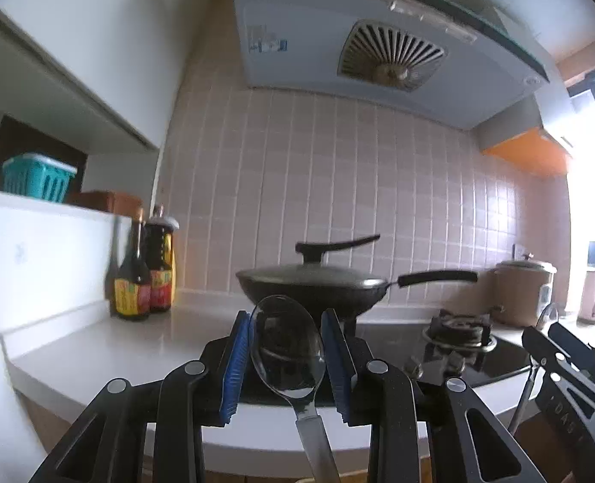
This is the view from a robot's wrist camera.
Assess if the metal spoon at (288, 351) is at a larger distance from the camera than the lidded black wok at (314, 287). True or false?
false
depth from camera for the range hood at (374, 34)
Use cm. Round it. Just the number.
53
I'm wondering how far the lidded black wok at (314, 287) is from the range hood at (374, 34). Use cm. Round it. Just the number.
67
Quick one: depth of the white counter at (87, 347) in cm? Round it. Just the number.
33
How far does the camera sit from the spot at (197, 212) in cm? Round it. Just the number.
78
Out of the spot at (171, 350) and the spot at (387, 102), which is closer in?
spot at (171, 350)
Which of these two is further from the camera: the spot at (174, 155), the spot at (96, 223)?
spot at (174, 155)
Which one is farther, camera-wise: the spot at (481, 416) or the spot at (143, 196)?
spot at (143, 196)
